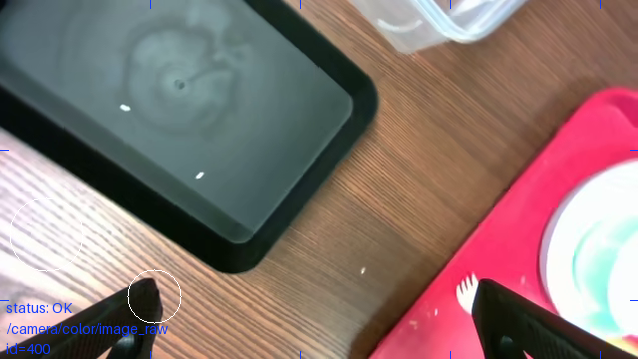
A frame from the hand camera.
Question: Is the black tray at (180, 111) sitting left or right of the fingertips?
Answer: left

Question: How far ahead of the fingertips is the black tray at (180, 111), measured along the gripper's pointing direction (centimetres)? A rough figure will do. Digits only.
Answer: 19

